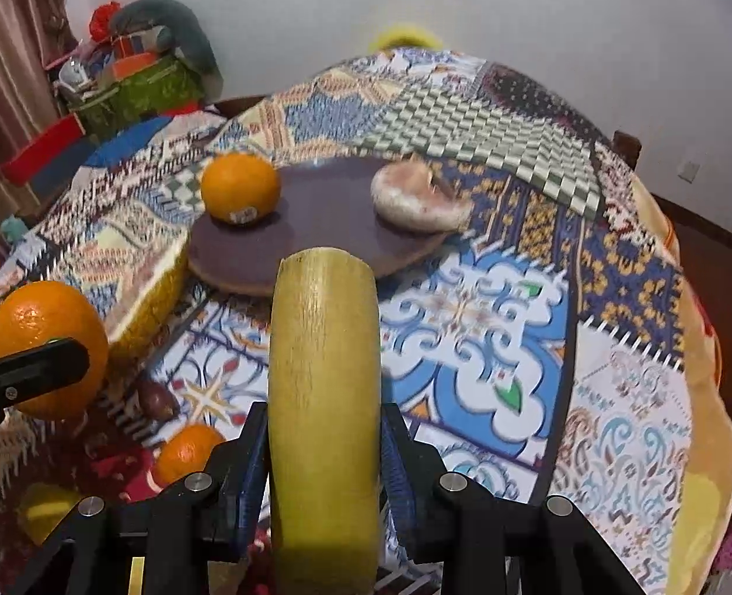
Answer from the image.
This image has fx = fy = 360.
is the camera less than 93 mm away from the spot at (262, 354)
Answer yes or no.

No

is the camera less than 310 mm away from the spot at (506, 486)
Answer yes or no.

Yes

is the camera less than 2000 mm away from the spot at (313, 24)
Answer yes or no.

Yes

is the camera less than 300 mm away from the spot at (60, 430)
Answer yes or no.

Yes

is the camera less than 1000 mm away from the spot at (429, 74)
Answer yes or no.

Yes

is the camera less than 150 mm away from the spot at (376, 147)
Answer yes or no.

No

